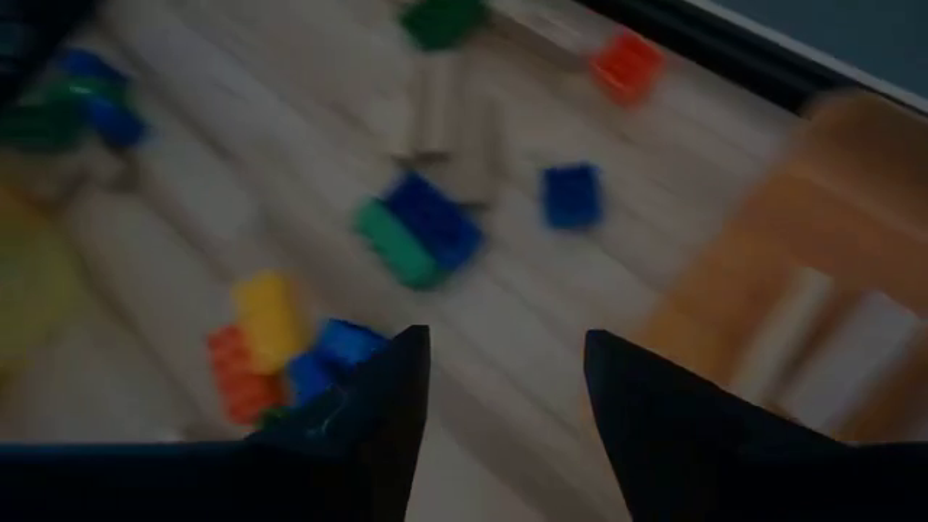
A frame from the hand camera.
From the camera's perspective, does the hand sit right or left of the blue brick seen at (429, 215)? Right.
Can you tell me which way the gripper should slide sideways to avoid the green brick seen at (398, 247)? Right.
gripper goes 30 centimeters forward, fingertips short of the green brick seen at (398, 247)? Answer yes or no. No.
